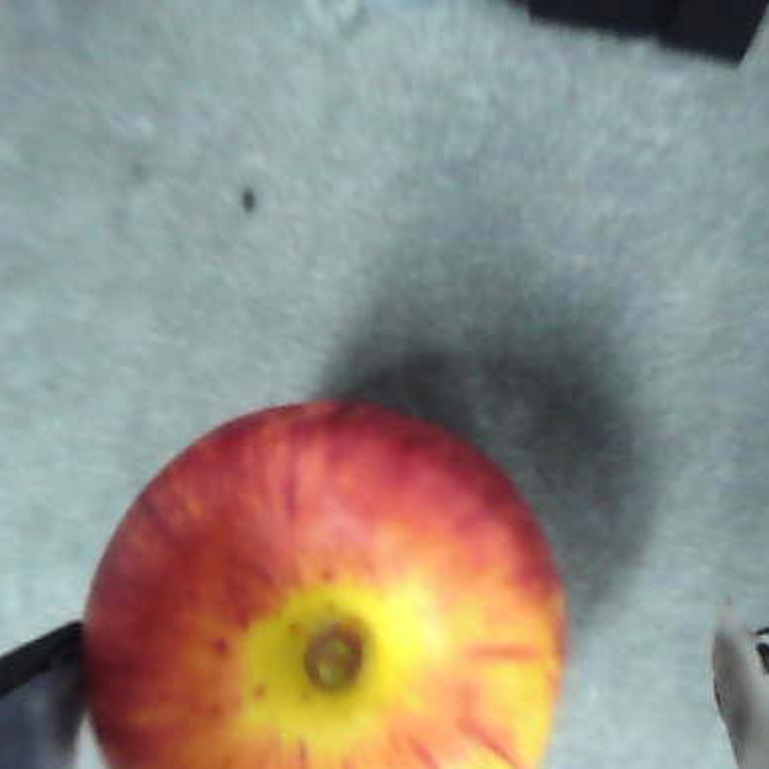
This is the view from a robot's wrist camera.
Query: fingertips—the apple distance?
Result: 21 millimetres.
